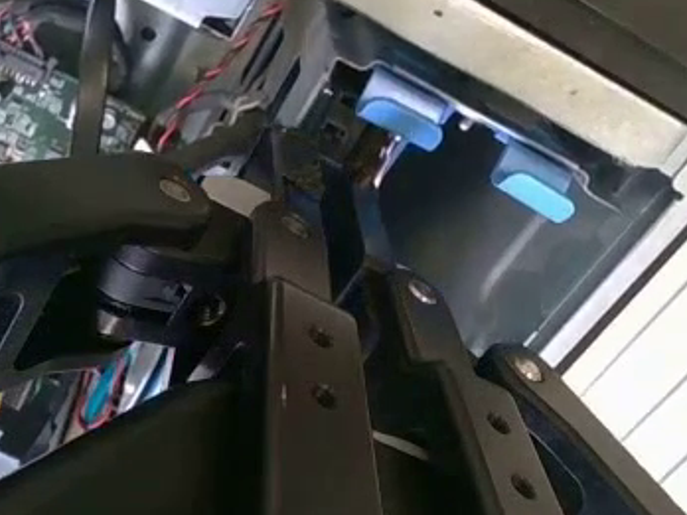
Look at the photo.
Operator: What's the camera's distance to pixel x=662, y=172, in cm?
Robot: roughly 14.6 cm
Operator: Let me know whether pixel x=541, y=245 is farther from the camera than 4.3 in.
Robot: yes
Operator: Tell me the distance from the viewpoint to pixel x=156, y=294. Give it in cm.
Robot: roughly 10.6 cm
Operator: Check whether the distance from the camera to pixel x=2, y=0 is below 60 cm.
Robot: yes
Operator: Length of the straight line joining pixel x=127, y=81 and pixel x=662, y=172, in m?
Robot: roughly 0.204 m
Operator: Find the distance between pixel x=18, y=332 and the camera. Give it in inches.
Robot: roughly 3.6 in
